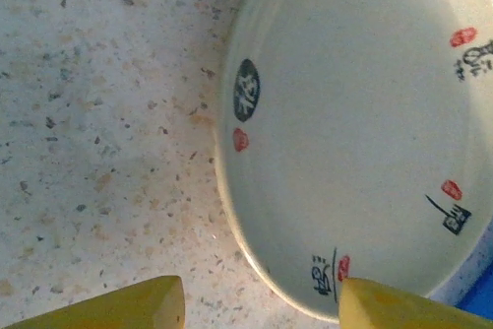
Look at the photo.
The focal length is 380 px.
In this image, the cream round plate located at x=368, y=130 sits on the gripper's right.
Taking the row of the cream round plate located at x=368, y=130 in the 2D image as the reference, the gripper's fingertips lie below it.
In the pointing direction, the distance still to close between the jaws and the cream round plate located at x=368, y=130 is 7 centimetres.
